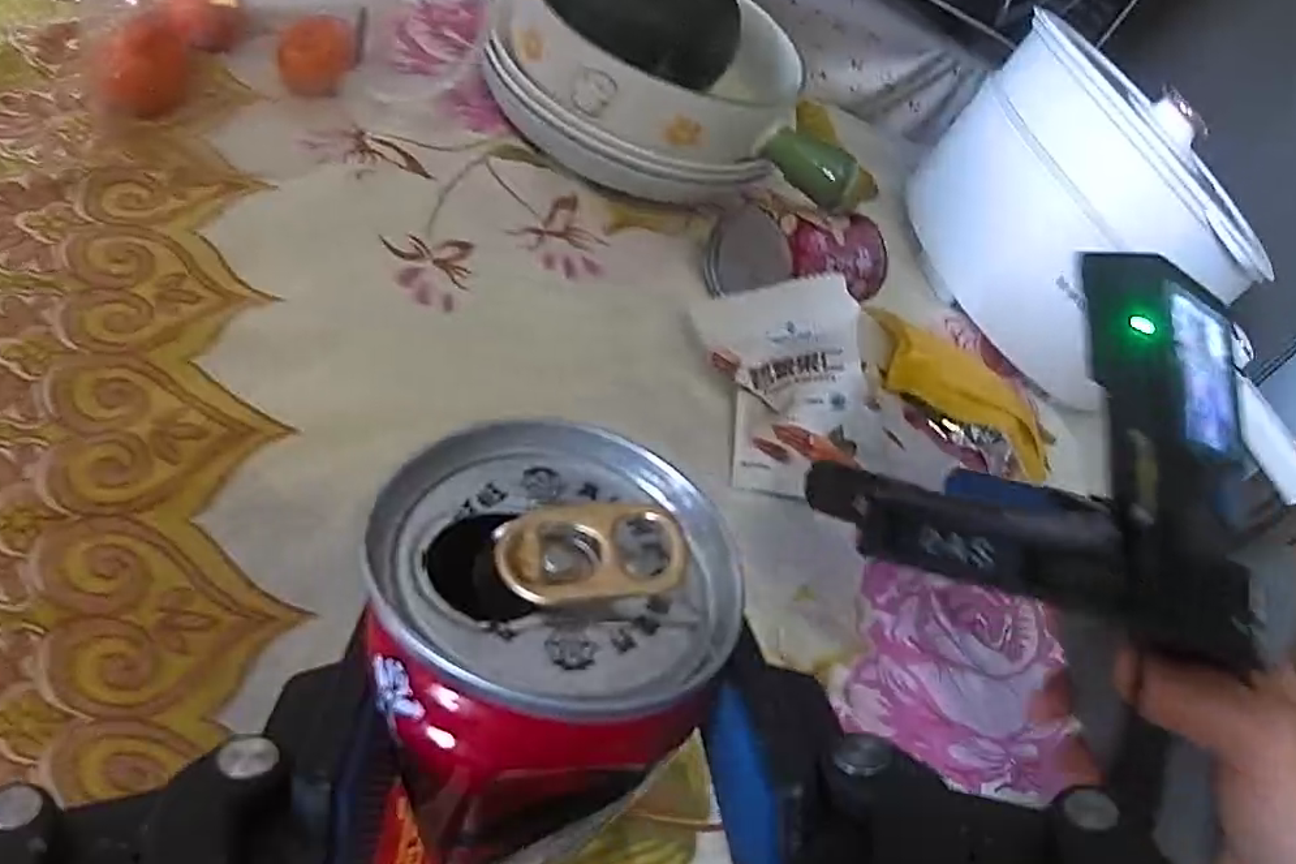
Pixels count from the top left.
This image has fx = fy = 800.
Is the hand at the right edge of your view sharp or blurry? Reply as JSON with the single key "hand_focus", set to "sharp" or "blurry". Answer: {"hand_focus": "blurry"}
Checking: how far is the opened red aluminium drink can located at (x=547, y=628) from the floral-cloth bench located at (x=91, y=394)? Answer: That's roughly 199 mm.
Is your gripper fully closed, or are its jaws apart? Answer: Jaws apart, around a can
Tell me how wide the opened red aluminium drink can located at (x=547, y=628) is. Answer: My estimate is 46 mm.
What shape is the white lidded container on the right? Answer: It is roughly cylindrical, with a round lid topped by a knob.
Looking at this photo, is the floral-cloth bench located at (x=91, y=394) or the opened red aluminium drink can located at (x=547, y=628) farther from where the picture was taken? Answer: The floral-cloth bench, it's more distant.
